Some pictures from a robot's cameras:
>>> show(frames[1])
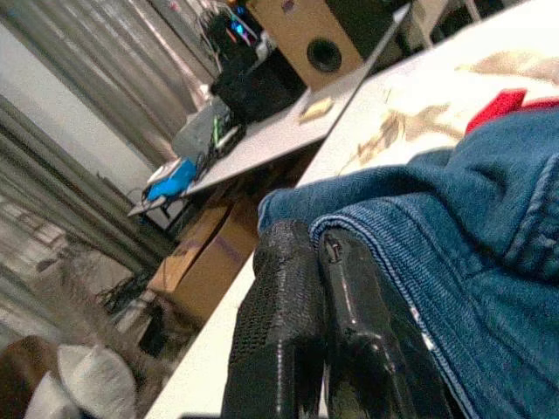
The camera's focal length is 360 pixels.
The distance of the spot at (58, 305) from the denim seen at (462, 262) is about 113.7 cm.
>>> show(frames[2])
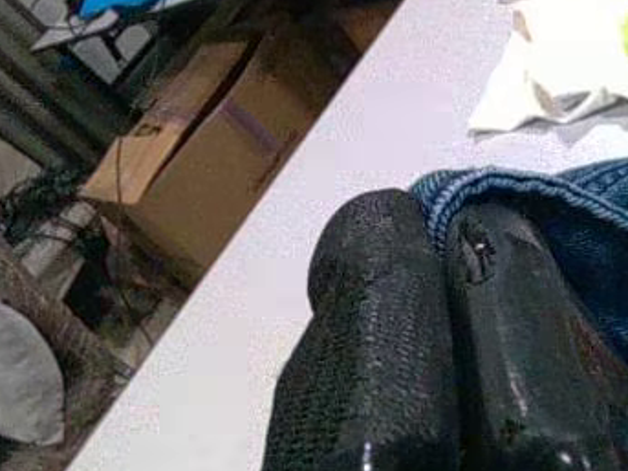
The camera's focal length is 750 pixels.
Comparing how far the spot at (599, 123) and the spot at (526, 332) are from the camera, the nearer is the spot at (526, 332).
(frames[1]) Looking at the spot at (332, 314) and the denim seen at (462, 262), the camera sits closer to the spot at (332, 314).
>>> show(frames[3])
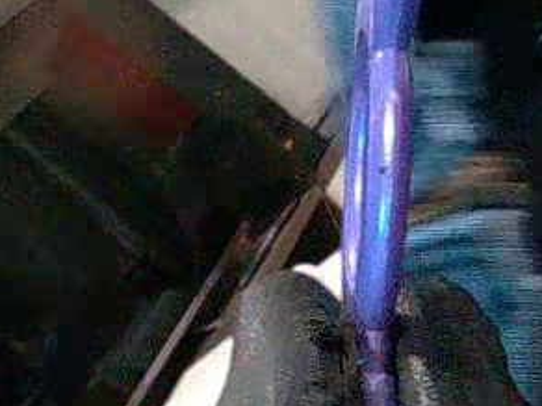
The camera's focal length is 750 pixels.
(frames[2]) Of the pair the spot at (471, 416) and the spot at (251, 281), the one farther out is the spot at (251, 281).
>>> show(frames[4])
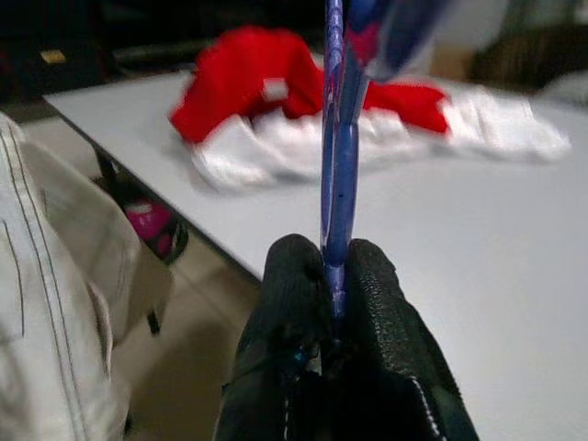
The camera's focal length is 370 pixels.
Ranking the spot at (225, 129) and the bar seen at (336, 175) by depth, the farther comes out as the spot at (225, 129).
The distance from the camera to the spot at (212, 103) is 43.5 cm.
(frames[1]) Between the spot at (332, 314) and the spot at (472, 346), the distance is 3.9 cm.
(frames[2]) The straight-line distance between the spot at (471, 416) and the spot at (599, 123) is 39.3 cm.
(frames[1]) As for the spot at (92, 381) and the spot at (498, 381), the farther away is the spot at (92, 381).
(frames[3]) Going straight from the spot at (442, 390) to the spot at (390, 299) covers 1.3 cm.
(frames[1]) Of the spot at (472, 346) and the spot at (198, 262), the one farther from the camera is the spot at (198, 262).
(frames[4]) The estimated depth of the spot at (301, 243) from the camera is 8.3 cm.
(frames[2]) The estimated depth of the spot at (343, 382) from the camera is 6.2 cm.
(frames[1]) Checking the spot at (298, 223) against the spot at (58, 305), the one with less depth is the spot at (298, 223).
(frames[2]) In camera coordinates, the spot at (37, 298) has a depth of 116.4 cm.
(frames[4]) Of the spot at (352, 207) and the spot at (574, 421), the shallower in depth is the spot at (352, 207).
